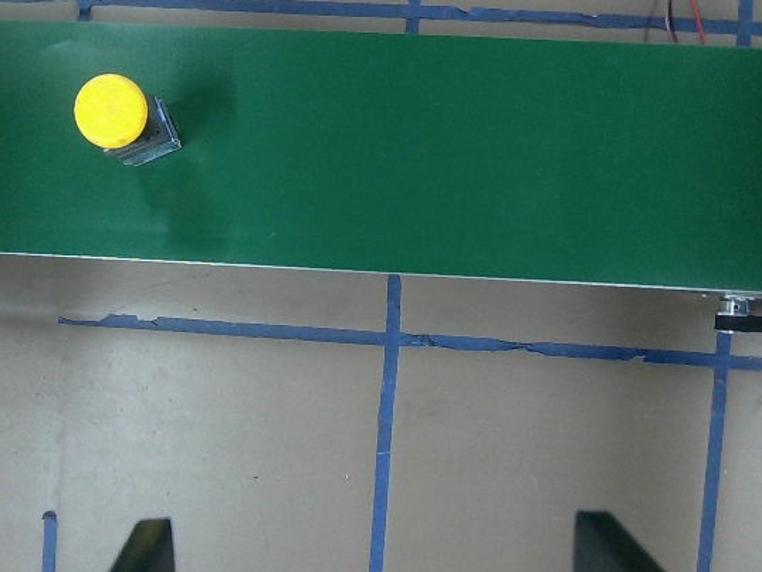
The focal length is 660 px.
Input: From the end effector's own viewpoint, up or down to point at the yellow-capped button located at (109,107)?
Output: up
Input: Which way is the yellow-capped button located at (109,107), left or right of the gripper jaws?
Output: left
Input: Please estimate how far the yellow-capped button located at (109,107) lies ahead of the gripper tips along its pointing axis. Use cm. Leave out the unit.
Output: 20.5
